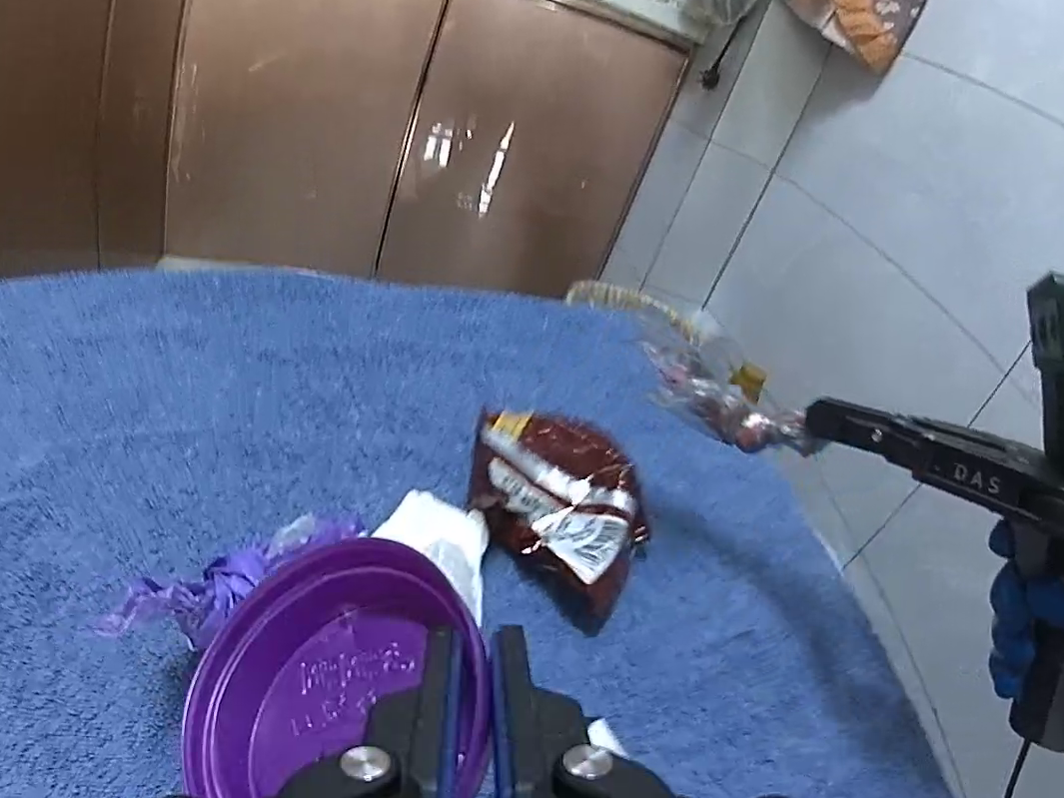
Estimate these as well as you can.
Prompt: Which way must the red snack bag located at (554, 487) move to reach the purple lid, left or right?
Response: left

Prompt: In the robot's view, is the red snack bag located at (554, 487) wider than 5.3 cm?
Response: yes

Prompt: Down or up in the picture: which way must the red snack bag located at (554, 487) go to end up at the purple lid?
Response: down

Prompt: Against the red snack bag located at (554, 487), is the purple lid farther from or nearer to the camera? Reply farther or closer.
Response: closer

